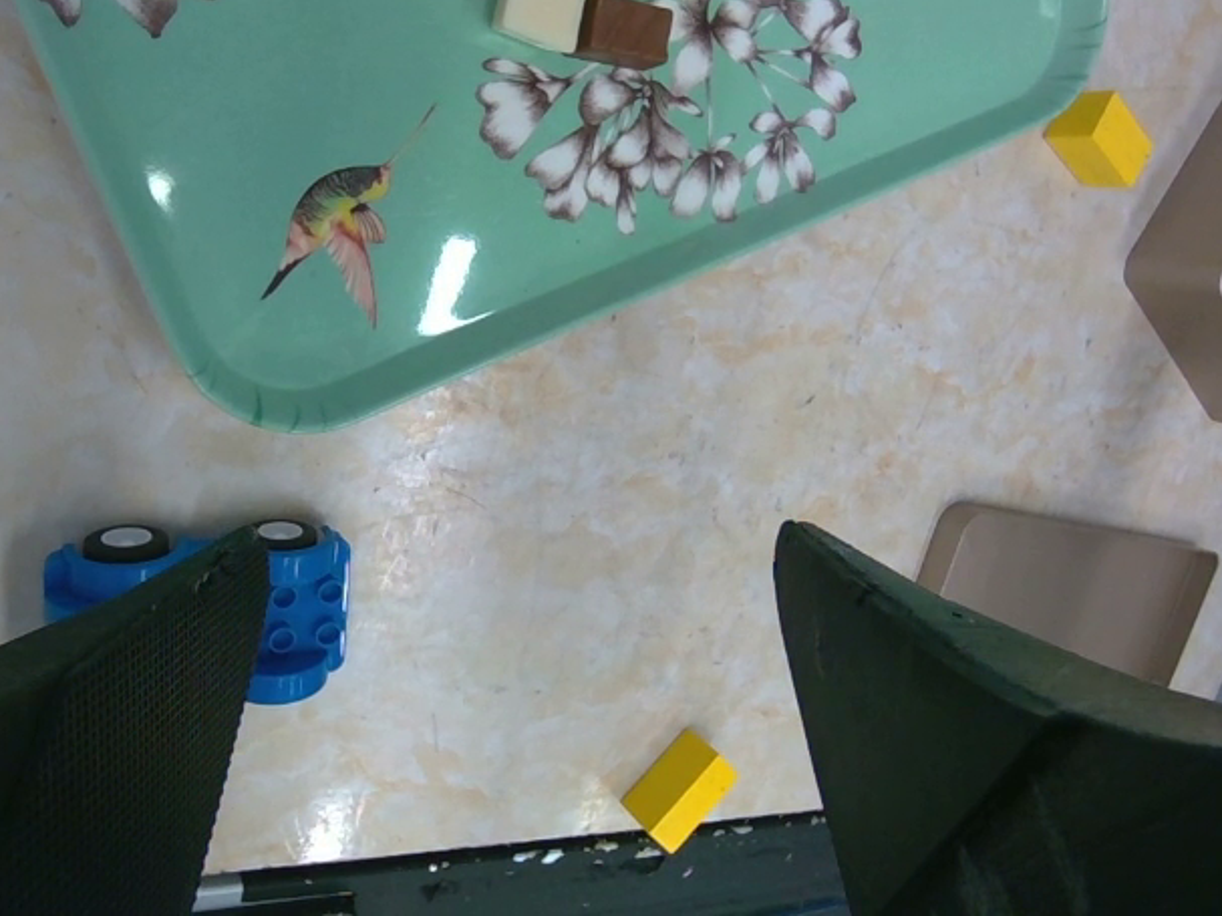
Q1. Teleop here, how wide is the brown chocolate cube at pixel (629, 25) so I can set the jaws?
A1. 2.1 centimetres

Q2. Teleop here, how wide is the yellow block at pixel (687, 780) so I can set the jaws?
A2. 3.3 centimetres

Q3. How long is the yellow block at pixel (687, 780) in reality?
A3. 4.9 centimetres

